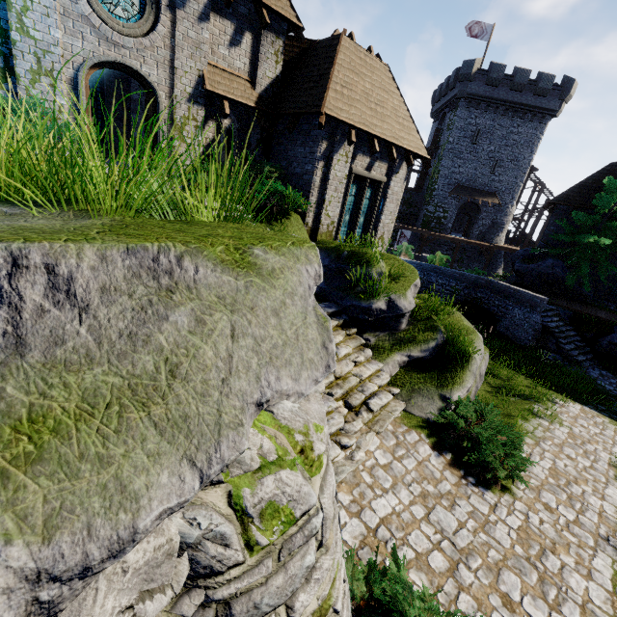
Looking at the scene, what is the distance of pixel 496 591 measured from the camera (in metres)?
4.44

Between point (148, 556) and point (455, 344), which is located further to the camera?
point (455, 344)

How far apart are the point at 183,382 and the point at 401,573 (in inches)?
146

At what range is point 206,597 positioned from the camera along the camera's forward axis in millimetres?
1317

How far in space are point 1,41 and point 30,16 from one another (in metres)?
0.93

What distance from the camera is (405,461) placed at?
6.21 meters

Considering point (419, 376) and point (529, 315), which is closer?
point (419, 376)

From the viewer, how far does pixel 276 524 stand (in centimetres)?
146

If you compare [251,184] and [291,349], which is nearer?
[291,349]

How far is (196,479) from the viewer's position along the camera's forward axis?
1.18 metres

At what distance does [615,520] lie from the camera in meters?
6.38

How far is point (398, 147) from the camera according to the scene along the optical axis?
512 inches

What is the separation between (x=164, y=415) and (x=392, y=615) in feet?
12.7

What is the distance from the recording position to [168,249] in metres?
1.44

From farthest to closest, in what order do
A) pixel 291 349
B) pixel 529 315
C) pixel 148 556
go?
1. pixel 529 315
2. pixel 291 349
3. pixel 148 556

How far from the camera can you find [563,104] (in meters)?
32.2

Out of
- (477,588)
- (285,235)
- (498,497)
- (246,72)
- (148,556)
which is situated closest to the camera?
(148,556)

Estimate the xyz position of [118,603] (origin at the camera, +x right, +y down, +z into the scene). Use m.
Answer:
(-0.63, 0.98, 1.02)

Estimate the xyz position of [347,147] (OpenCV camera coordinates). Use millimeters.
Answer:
(1465, -6060, 11578)

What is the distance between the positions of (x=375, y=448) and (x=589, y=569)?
3821 mm

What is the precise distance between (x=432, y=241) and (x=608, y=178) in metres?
17.9

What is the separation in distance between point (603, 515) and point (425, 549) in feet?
15.4

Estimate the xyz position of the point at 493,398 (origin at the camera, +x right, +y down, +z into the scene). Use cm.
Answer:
(625, 305, 1044)
